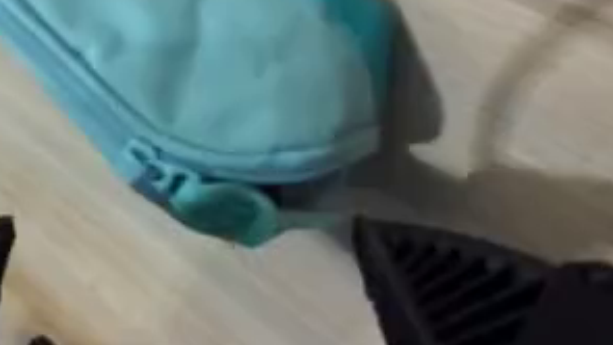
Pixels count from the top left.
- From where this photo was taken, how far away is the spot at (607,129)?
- ~232 mm
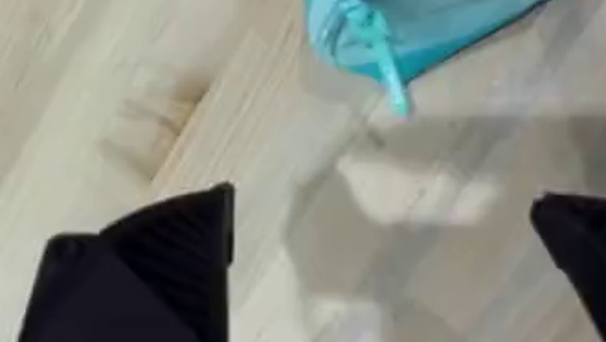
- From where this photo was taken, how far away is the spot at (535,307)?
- ~366 mm
